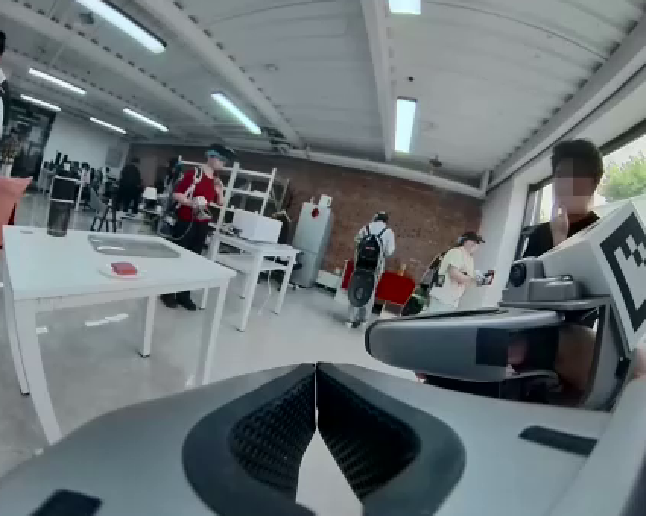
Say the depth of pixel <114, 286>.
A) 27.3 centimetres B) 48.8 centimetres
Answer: B
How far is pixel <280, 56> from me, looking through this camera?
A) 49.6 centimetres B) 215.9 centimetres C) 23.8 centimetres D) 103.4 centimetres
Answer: B
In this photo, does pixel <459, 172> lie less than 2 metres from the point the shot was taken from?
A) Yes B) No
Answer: B
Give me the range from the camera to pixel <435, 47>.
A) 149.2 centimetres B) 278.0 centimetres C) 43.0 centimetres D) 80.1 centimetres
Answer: A
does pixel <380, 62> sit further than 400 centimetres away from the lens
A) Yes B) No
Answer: B
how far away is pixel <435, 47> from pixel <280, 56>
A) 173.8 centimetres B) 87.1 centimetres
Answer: A
